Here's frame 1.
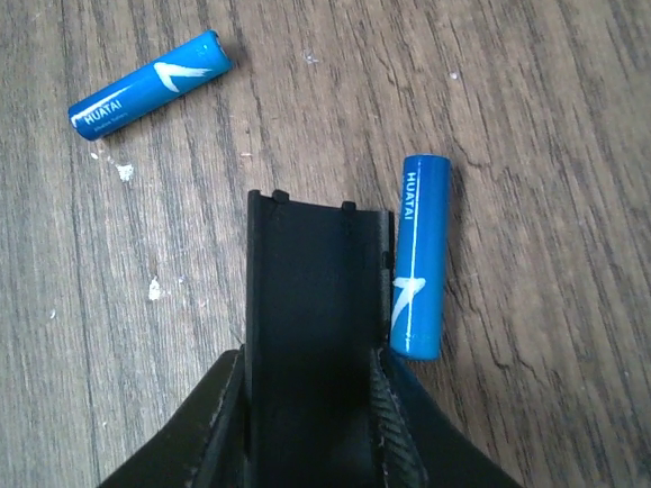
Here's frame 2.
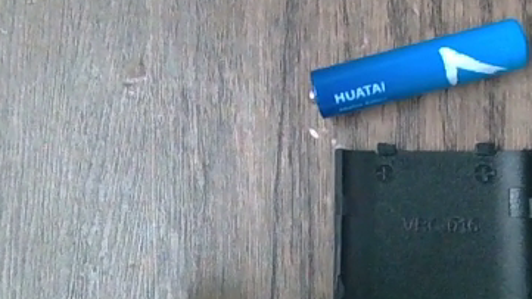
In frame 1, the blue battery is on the left.
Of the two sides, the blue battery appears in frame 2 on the right.
